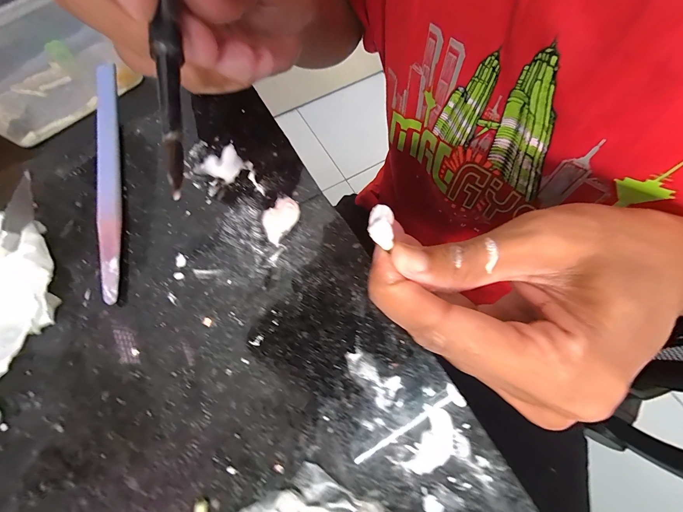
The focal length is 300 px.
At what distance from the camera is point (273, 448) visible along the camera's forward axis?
0.099 meters

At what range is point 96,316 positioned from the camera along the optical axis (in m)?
0.117

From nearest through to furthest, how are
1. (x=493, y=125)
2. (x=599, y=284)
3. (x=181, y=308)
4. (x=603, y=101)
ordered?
(x=599, y=284) → (x=181, y=308) → (x=603, y=101) → (x=493, y=125)

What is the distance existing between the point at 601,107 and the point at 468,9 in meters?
0.088

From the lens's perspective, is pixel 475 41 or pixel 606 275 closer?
pixel 606 275

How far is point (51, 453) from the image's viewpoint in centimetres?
10.0

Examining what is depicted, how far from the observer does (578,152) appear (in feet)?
0.531

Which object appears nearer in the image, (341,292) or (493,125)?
(341,292)

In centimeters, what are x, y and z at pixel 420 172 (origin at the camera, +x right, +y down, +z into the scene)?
(7.9, -8.5, 30.0)

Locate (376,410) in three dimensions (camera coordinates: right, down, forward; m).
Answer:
(0.012, 0.054, 0.103)

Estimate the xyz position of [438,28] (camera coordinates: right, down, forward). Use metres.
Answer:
(0.061, -0.144, 0.188)

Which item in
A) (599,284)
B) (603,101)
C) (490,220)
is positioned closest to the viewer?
(599,284)

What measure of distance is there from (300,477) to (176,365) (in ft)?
0.191

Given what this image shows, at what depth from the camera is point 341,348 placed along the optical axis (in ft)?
0.363

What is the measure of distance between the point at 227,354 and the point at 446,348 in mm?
78

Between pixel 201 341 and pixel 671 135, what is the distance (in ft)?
0.719

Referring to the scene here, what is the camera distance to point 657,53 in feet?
0.385

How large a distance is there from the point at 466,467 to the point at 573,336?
0.176ft

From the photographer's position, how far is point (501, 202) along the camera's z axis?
231 millimetres

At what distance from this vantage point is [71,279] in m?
0.121

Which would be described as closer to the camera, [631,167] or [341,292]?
[341,292]

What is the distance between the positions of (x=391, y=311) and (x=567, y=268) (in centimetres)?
6.3

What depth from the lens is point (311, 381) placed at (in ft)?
0.351
